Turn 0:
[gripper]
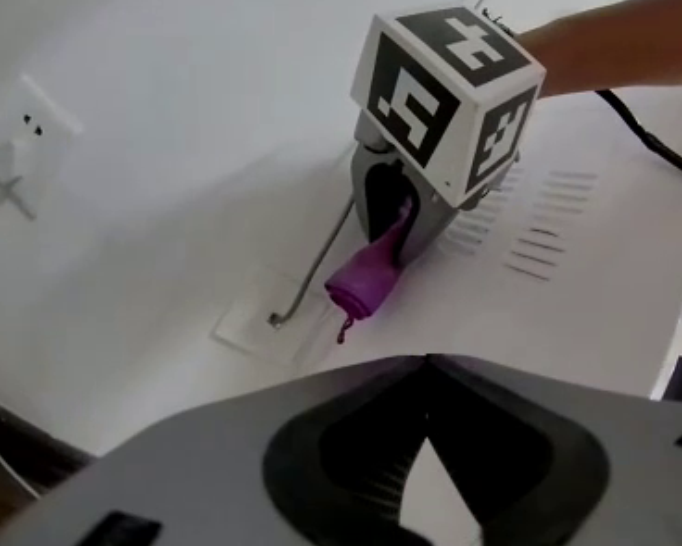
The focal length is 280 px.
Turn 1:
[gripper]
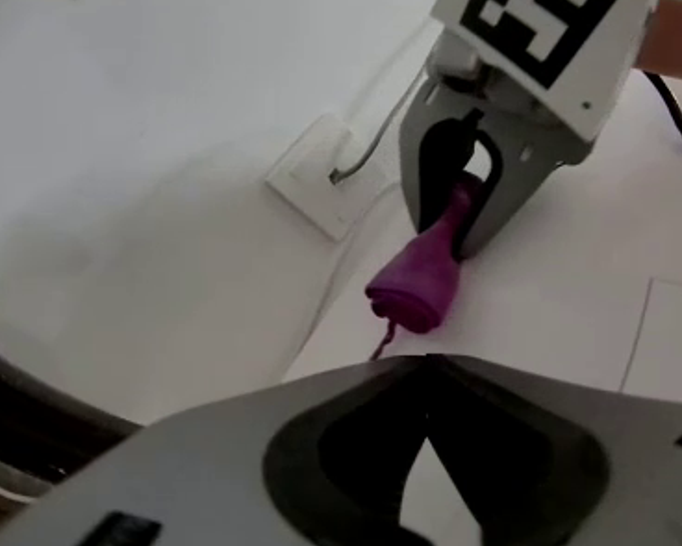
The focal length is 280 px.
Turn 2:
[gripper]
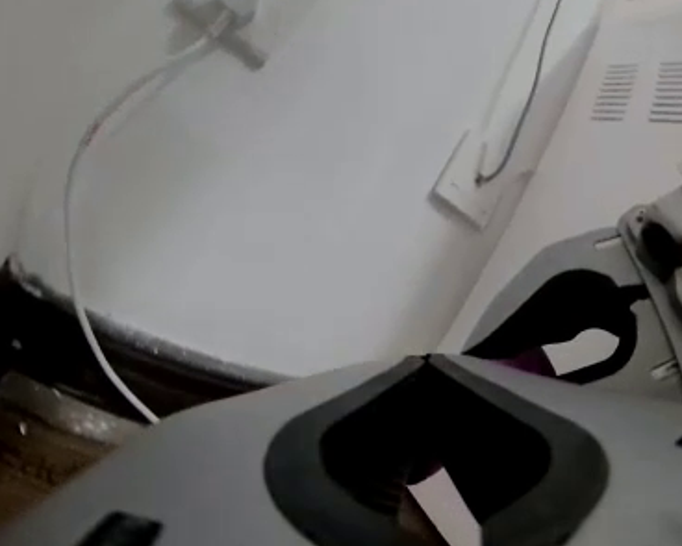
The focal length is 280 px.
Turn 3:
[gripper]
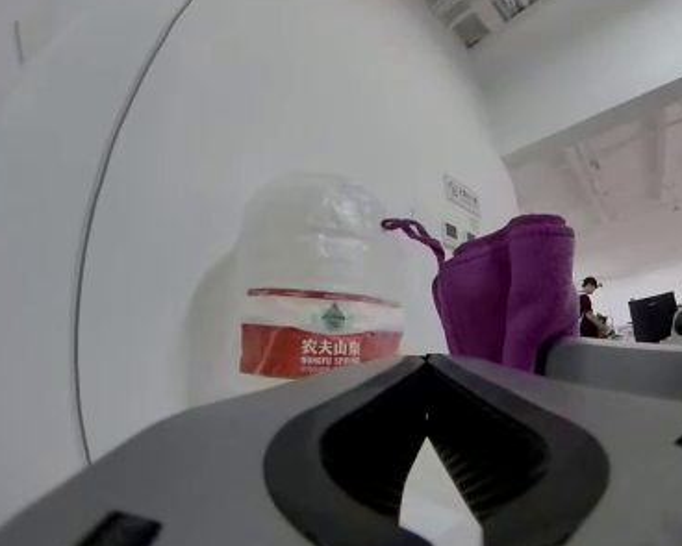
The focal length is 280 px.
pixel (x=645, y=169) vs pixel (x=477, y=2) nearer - Pixel (x=477, y=2)
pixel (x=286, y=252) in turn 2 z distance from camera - 0.254 metres
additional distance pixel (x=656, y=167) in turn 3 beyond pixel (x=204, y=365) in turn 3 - 1.767 metres
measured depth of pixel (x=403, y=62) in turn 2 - 0.209 metres
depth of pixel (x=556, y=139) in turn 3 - 1.183 metres
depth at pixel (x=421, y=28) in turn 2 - 0.198 metres
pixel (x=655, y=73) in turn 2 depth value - 0.149 metres
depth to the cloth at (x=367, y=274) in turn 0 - 0.236 metres
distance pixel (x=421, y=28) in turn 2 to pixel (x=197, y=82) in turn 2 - 0.207 metres
